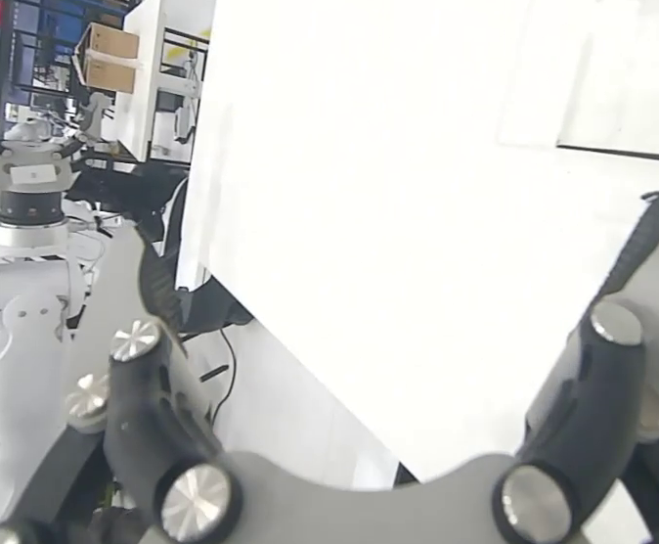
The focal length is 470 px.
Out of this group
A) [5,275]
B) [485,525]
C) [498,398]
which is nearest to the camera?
[485,525]

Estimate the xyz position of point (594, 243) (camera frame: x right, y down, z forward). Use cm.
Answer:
(11.9, -1.3, 18.1)

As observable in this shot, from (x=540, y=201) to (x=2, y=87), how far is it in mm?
2853

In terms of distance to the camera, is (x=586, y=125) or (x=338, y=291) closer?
(x=586, y=125)

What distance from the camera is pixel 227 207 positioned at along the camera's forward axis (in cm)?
57.5

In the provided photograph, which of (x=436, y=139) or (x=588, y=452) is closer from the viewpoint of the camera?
(x=588, y=452)

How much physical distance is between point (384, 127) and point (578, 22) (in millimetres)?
147

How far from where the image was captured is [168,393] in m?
0.084

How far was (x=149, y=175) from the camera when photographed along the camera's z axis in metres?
2.617

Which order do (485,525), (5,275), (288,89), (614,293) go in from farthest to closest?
1. (5,275)
2. (288,89)
3. (614,293)
4. (485,525)

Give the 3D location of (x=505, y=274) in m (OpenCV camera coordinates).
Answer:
(0.094, 0.000, 0.221)

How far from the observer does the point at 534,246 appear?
206mm

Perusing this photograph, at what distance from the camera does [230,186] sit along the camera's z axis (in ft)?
1.881

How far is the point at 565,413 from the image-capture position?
0.228 ft

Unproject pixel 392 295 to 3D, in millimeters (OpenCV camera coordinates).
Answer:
(47, 13, 298)

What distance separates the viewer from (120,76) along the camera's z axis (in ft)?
5.636

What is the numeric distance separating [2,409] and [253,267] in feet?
1.119

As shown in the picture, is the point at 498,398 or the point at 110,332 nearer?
the point at 110,332

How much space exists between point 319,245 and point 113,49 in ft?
5.746

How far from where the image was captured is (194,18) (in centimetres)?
325.3

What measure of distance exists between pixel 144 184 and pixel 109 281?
2.736 m

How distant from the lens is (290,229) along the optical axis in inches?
16.75

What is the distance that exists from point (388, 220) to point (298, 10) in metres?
0.273
